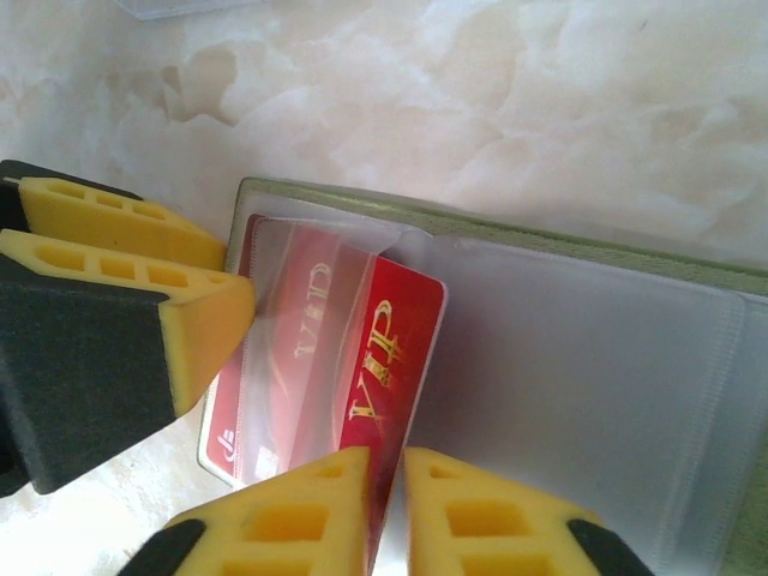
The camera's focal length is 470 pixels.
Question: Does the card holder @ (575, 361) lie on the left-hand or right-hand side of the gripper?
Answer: right

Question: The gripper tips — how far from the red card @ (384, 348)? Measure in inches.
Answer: about 1.0in

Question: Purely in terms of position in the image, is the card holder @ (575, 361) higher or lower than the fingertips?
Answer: higher

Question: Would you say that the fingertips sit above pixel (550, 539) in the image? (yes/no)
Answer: yes

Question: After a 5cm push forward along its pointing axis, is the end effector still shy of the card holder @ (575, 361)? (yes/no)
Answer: no

